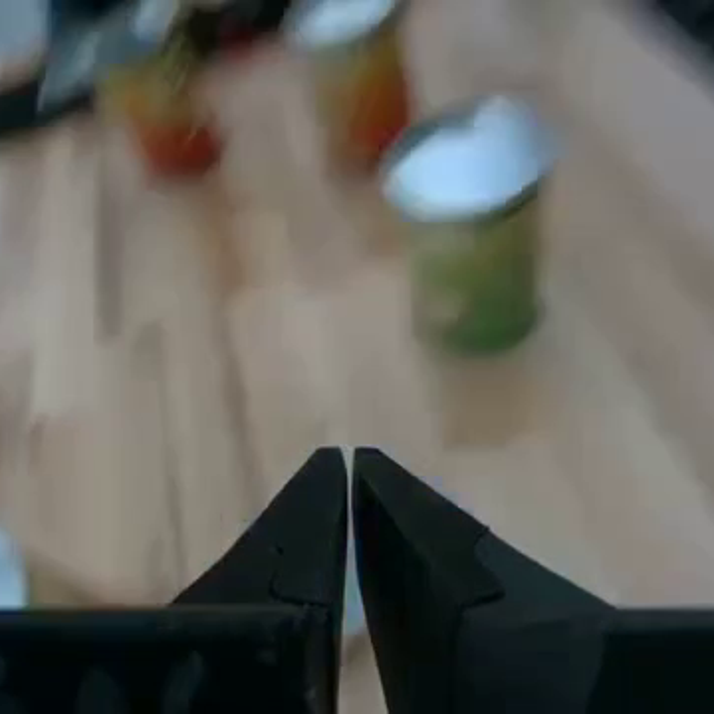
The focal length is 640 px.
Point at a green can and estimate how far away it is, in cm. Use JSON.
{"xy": [473, 246], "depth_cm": 25.9}
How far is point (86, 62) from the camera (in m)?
0.573
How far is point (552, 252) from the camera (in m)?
0.346
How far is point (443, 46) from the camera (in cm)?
48.4
